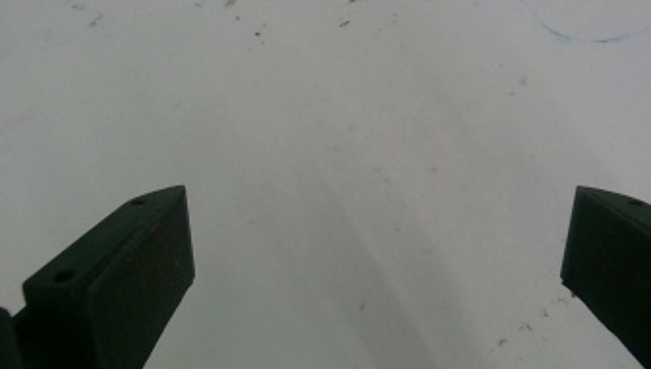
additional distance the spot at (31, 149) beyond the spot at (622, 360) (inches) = 1.5
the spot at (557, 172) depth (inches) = 7.0
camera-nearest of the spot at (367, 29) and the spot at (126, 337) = spot at (126, 337)
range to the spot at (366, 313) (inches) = 6.8
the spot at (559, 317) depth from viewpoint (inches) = 6.6
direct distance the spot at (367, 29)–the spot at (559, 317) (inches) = 5.9
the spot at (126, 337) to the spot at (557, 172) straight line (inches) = 6.8
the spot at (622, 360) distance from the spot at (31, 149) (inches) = 10.7
